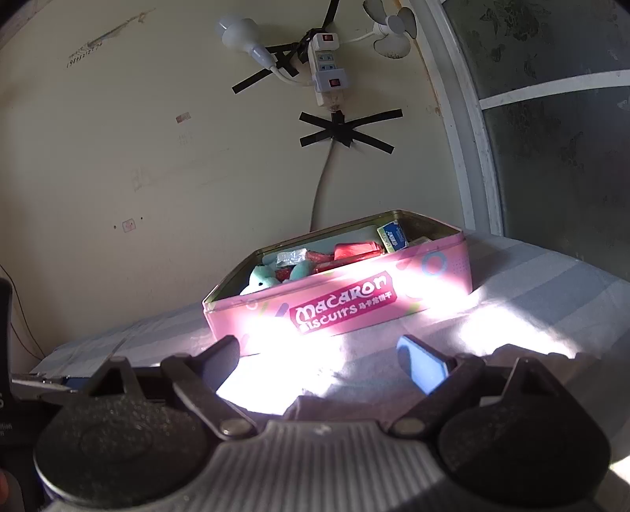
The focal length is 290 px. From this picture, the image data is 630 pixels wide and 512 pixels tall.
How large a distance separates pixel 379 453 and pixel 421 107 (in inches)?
26.64

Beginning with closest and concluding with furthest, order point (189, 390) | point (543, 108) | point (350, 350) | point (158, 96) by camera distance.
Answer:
point (189, 390)
point (350, 350)
point (543, 108)
point (158, 96)

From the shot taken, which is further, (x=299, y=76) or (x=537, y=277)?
(x=299, y=76)

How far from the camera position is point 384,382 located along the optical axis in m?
0.217

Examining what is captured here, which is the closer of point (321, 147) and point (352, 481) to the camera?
point (352, 481)

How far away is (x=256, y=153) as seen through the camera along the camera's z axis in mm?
536

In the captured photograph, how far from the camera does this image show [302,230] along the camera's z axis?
59.2cm

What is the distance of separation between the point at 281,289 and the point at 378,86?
0.504m

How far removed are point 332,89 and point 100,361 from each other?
0.651m

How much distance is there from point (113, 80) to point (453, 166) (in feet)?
2.664

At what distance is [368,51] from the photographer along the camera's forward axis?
0.502m

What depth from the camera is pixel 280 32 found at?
1.525ft

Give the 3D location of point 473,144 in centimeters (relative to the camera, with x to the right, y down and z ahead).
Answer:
(33.3, -28.0, 54.6)

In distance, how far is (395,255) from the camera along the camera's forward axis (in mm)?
275

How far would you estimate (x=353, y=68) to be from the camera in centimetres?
51.1

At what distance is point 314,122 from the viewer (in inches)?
21.01

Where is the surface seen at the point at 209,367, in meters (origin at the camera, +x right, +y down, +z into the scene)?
(-0.043, 0.037, 0.102)

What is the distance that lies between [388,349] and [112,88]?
0.738 meters

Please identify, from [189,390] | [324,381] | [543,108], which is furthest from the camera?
[543,108]

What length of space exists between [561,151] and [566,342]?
36.2cm

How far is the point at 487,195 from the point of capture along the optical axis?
22.60 inches

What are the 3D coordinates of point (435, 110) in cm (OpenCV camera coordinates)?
(25.6, -36.5, 55.8)

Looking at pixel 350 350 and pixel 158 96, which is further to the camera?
pixel 158 96
